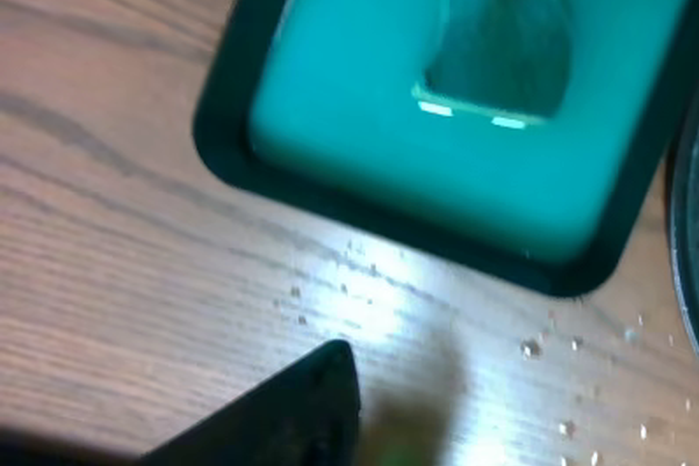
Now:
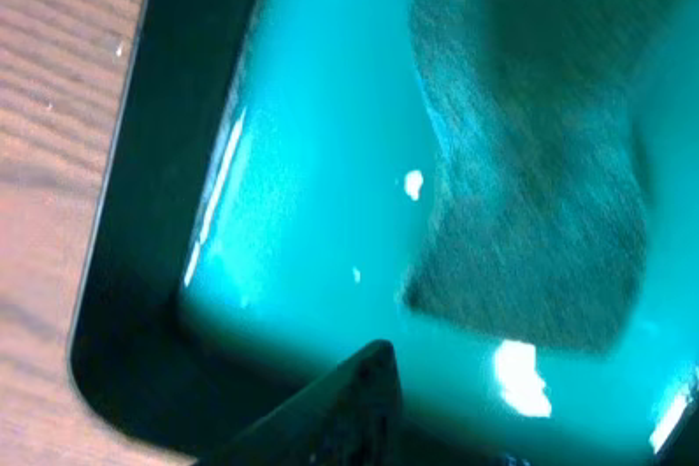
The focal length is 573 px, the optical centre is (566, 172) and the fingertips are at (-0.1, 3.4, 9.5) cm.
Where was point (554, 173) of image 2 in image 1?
out of view
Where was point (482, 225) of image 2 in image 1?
[471, 30]
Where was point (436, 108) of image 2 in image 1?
out of view
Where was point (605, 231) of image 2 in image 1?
[547, 36]
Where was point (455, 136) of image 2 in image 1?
out of view
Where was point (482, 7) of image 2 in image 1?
out of view
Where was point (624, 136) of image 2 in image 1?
out of view
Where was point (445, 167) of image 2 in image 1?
[445, 2]
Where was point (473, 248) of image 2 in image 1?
[466, 46]
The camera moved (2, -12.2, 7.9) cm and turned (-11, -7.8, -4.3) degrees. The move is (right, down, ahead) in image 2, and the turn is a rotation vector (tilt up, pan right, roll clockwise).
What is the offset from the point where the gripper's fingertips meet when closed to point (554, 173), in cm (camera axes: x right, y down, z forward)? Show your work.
Match in image 1: out of view, so can't triangulate
Estimated depth ≈ 15.0 cm
Right of the camera = (x - centre x) · depth / focal length = (554 - 566) · 15.0 / 573 = -0.3 cm
Down from the camera = (y - centre y) · depth / focal length = (173 - 172) · 15.0 / 573 = 0.0 cm
From the fingertips = (right, down, depth) - fingertips = (-0.3, 0.0, 15.0) - (-0.1, 3.4, 9.5) = (-0.2, -3.4, 5.5) cm
If I closed now, would that point be between the fingertips? no
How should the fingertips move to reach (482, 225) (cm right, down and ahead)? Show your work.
Match in image 1: (471, 30)
Lens distortion: small
Without the rotation = (471, 30) rotated by (11, 7.8, 4.3) degrees = (562, -96)
Disparity in y = -96 - 225 = -321 px
Pixels from centre = -96 - 172 = -268 px
Depth = (focal length · move down - pixels from centre · move ahead) / disparity = (573 · (-12.2) - (-268) · 7.9) / (-321) = (-6990.6 - (-2117.2)) / (-321) = -4873.4 / (-321) = 15.2 cm
Right of the camera = (x - centre x) · depth / focal length = (482 - 566) · 15.2 / 573 = -2.2 cm
Down from the camera = (y - centre y) · depth / focal length = (225 - 172) · 15.2 / 573 = 1.4 cm
From the fingertips = (right, down, depth) - fingertips = (-2.2, 1.4, 15.2) - (-0.1, 3.4, 9.5) = (-2.1, -2.0, 5.7) cm
If I closed now, would that point be between the fingertips? no
